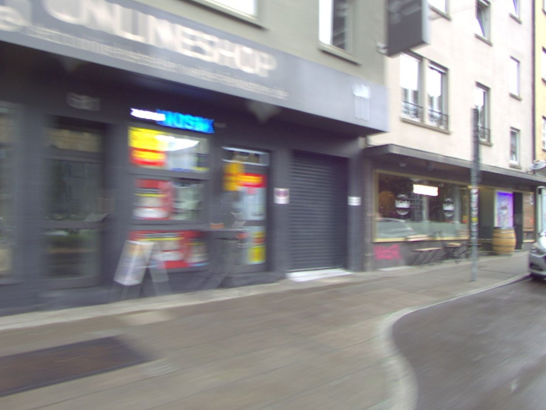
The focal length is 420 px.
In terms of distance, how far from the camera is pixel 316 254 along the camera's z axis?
381 inches

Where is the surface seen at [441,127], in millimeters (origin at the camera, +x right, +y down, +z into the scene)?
(5028, -2231, 13024)

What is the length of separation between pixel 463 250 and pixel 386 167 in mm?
4548

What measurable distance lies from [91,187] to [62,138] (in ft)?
8.02

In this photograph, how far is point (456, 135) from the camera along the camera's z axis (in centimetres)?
1369

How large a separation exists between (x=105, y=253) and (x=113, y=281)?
0.54 m

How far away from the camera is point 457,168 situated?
1297cm

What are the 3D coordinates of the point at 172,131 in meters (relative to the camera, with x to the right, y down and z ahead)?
(-1.69, -1.20, 7.06)

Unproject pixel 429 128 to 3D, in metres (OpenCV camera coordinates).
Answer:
(4.58, -2.16, 12.66)

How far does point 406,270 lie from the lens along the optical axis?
10.4 metres

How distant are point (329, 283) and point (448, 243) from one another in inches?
250

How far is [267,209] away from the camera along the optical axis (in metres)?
8.67

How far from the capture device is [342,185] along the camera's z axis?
10311 mm

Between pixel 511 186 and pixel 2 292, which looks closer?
pixel 2 292

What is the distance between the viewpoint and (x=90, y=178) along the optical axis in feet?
24.0

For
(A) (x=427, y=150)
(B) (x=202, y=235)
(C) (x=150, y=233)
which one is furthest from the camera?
(A) (x=427, y=150)

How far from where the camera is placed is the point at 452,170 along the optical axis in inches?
522

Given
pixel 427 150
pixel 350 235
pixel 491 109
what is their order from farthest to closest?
pixel 491 109 → pixel 427 150 → pixel 350 235

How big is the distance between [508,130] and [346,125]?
9.89 m

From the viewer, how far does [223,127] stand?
7.77m

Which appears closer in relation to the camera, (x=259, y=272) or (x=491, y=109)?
(x=259, y=272)

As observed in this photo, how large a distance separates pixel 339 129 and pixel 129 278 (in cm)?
583

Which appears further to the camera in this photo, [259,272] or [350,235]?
[350,235]
